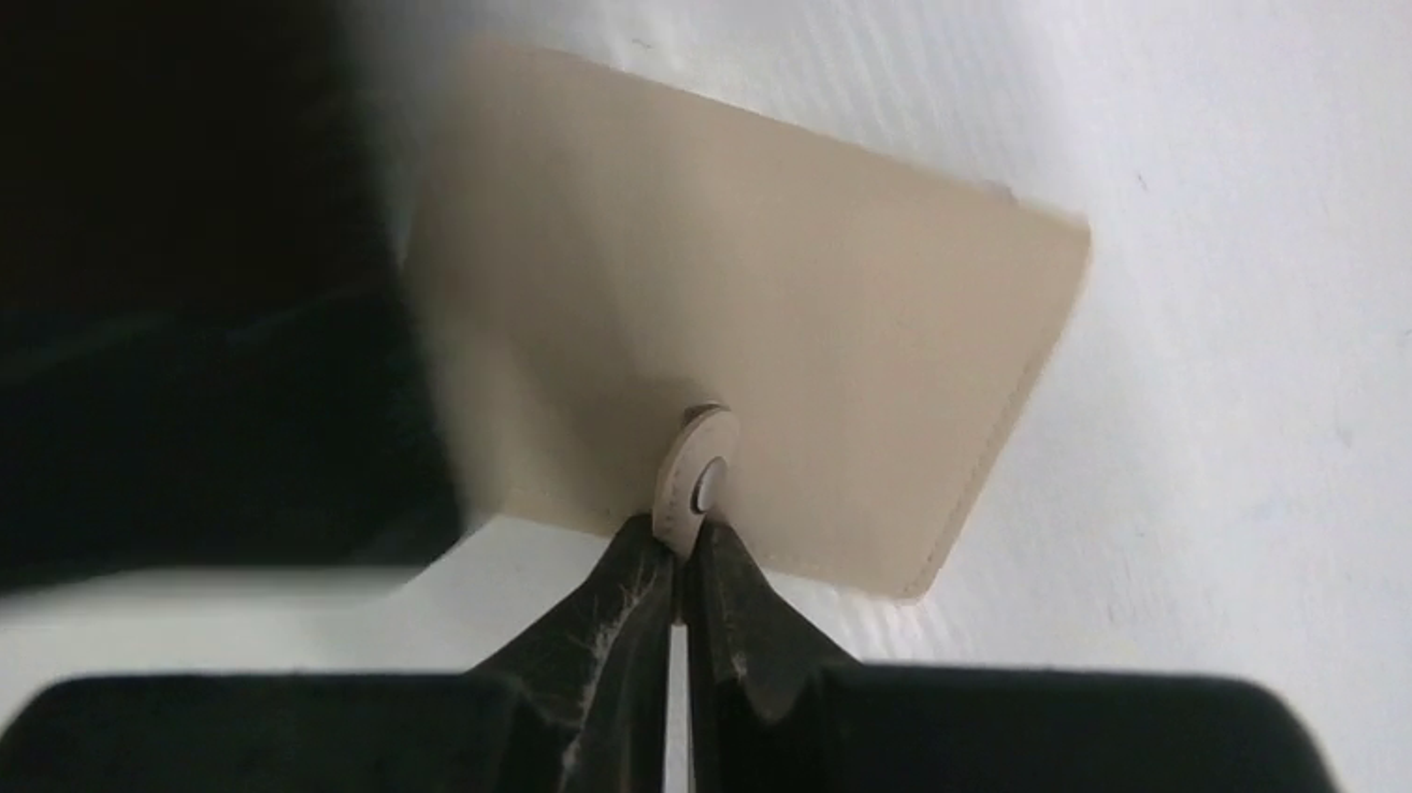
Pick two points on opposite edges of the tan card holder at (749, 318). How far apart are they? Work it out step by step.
True size ≈ 11.6 cm
Edges: (405, 251), (1006, 440)
Size in the image = √((1006 − 405)² + (440 − 251)²) = 630 px
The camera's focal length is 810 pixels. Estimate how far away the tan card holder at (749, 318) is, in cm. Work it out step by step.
Depth = focal length × true size / size in the image = 810 × 11.6 / 630 = 14.9 cm
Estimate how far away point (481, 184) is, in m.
0.14
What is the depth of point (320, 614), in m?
0.16
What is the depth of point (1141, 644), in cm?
17.6
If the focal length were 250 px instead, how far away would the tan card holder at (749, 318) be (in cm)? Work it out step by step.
Depth = focal length × true size / size in the image = 250 × 11.6 / 630 = 4.6 cm
